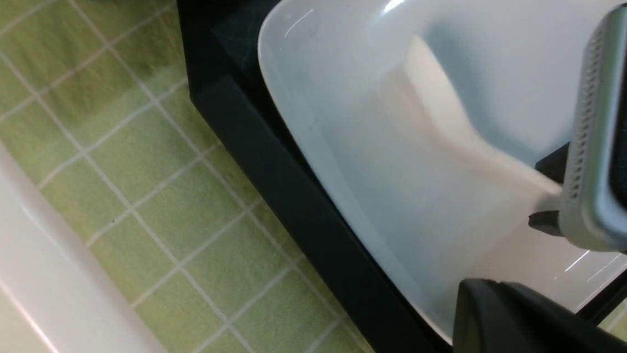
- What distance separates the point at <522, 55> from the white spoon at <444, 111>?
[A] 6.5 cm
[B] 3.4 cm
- [A] 6.5 cm
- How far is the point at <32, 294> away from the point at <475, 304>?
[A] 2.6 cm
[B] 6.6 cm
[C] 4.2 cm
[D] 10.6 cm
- [D] 10.6 cm
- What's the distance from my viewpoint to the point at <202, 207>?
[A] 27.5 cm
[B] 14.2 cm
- [A] 27.5 cm
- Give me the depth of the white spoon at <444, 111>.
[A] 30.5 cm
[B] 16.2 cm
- [A] 30.5 cm
